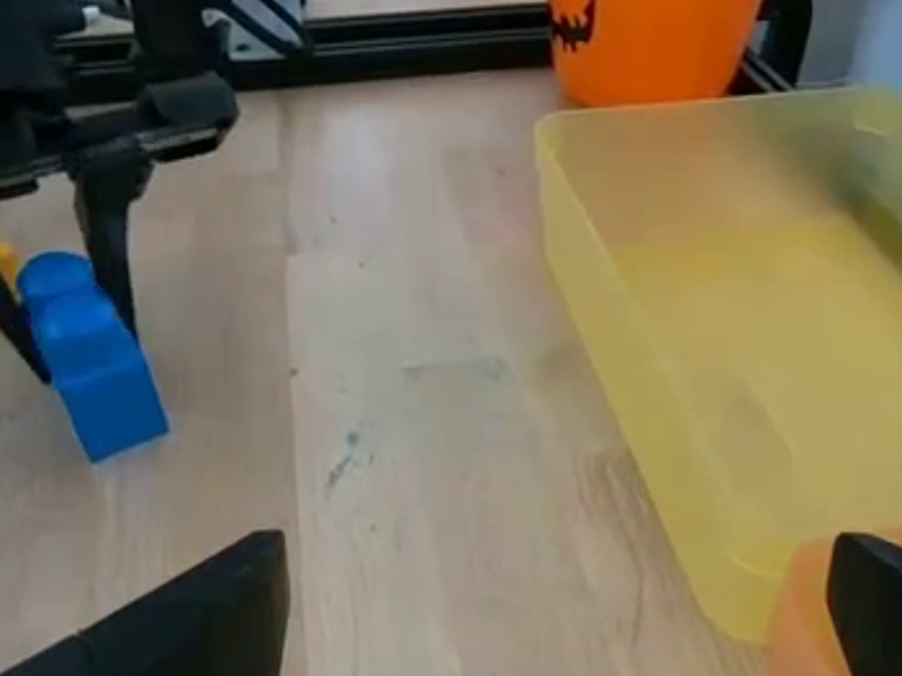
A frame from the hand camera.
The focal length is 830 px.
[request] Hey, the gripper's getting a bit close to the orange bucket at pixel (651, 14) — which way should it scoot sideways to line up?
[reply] Right.
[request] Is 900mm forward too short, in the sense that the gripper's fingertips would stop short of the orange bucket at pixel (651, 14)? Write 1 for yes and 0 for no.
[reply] 0
